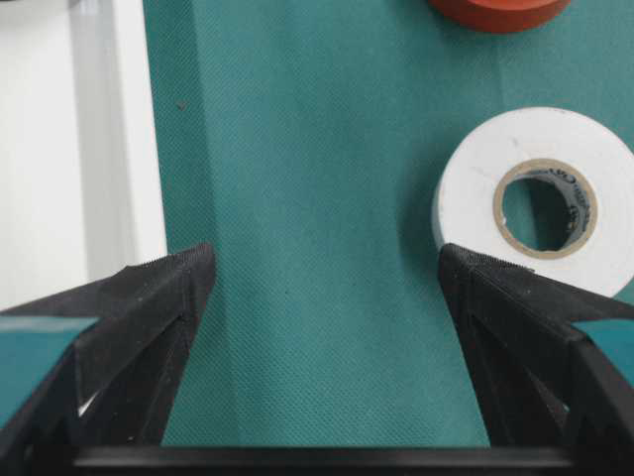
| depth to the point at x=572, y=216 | 237 mm |
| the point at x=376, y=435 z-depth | 230 mm |
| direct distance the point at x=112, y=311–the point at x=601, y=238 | 177 mm |
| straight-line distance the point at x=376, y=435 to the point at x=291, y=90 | 139 mm |
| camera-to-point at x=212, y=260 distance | 166 mm |
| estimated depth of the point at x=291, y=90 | 257 mm |
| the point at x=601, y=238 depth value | 221 mm |
